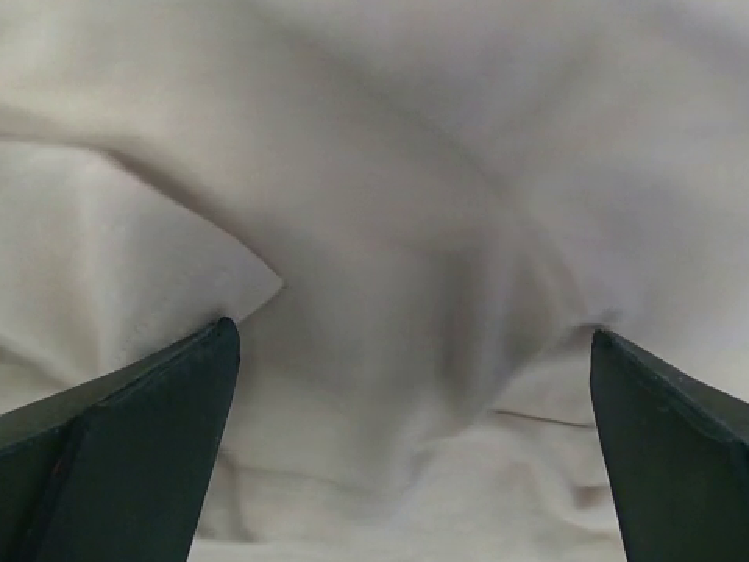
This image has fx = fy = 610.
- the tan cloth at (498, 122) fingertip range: 2 inches
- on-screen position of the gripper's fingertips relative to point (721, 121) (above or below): below
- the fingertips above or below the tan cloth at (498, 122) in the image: below
